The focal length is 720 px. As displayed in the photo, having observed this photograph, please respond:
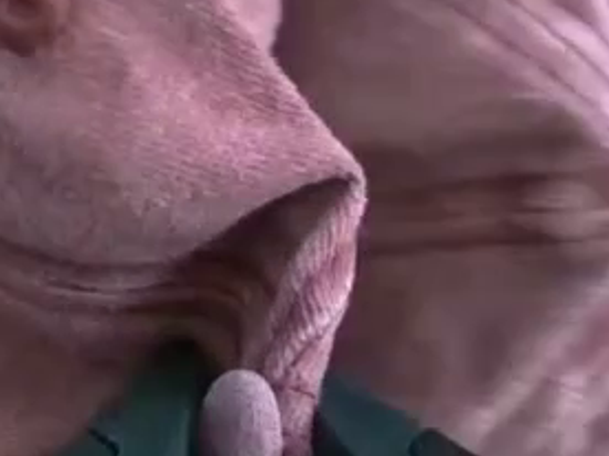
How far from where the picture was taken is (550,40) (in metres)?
0.119

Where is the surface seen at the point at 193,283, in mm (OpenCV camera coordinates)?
(-15, 7, 93)

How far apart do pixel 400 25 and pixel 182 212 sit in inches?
2.02

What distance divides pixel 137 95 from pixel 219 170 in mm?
13

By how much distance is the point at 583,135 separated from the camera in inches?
4.65

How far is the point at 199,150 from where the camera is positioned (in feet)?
0.278

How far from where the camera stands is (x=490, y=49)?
11.5cm

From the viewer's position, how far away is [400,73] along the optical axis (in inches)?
4.54

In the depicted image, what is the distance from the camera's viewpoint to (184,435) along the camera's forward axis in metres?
0.073

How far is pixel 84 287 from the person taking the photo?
9.0 centimetres

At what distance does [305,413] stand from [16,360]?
42 mm

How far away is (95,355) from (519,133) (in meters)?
0.072

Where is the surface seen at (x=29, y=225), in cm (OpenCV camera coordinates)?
(-3.5, 0.0, 8.7)

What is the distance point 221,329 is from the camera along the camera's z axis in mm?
94

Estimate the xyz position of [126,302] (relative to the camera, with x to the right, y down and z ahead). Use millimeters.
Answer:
(-24, 10, 92)

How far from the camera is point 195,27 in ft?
0.281
